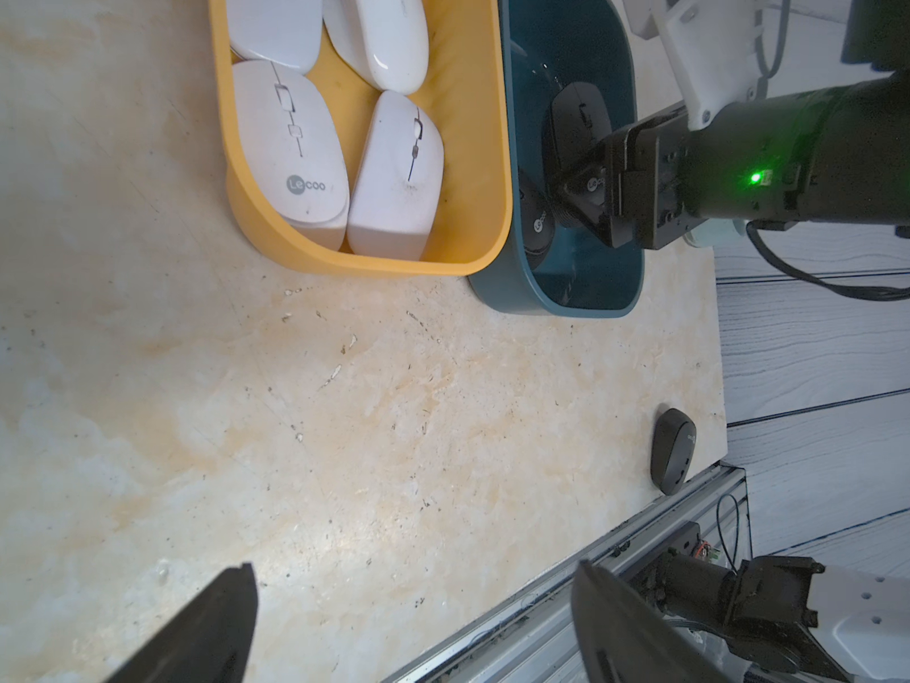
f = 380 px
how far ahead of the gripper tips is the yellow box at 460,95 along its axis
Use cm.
23.5

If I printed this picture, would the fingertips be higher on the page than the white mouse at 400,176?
no

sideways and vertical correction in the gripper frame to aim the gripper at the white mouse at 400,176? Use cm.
left 0.1; up 7.5

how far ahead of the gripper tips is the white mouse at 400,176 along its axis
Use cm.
19.3

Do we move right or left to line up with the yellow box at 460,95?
right

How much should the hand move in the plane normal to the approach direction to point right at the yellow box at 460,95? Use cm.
right 3.9; up 11.9

